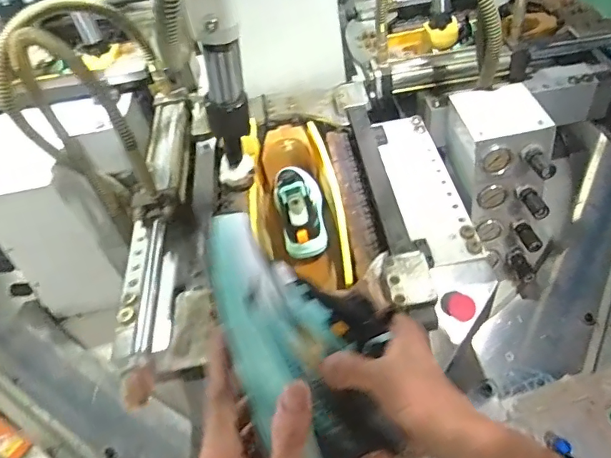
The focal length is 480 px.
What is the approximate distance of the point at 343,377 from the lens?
0.350m

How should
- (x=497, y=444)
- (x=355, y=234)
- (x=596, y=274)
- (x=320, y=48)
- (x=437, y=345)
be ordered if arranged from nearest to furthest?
(x=497, y=444) < (x=437, y=345) < (x=355, y=234) < (x=320, y=48) < (x=596, y=274)

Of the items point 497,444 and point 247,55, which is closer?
point 497,444

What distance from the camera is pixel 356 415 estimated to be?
1.155 feet

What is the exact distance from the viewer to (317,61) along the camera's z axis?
1027mm

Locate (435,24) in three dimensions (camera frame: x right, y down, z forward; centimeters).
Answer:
(30.2, -47.3, 104.7)

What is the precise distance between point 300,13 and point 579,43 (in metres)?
0.653

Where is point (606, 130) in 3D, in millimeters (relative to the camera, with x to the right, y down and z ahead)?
(818, -268, 1197)

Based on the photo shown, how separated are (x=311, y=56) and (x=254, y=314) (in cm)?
80.7

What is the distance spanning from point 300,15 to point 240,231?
0.740 meters

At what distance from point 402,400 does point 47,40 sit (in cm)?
62.6

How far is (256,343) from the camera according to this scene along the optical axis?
33.7 cm

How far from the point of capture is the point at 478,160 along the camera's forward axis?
76.8 cm

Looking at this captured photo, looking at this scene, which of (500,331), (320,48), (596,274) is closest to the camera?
(500,331)

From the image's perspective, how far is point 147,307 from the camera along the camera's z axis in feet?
2.161

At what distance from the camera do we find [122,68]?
980 mm

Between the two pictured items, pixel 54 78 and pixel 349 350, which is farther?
pixel 54 78

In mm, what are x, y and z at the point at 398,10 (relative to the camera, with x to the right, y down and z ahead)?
(264, -617, 1288)

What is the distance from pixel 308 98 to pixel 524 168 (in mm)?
505

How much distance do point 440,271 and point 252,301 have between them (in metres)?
0.458

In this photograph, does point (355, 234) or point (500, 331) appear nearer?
point (355, 234)

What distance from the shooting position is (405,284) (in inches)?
24.83

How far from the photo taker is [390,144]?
922 mm
